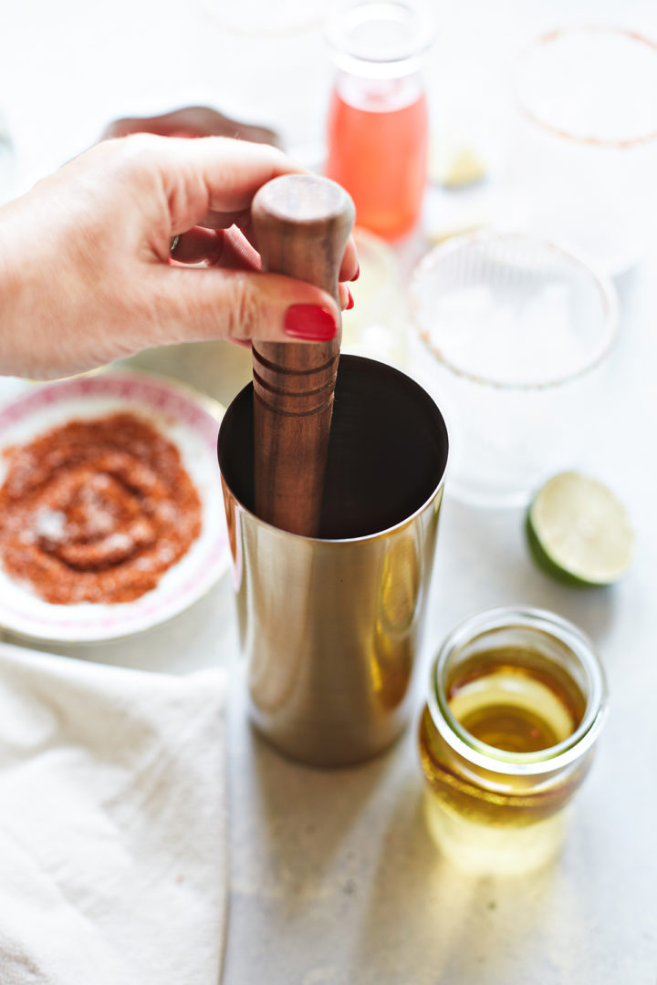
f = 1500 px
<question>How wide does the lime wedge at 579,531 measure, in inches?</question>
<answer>About 1.9 inches</answer>
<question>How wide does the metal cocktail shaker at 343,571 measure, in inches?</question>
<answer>About 3.0 inches</answer>
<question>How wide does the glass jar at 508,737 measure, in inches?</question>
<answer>About 2.8 inches</answer>
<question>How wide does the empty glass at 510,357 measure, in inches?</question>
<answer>About 3.8 inches</answer>
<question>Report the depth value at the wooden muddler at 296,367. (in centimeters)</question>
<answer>About 50.8 centimeters</answer>
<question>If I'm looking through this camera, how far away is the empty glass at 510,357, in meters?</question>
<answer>About 0.750 meters</answer>
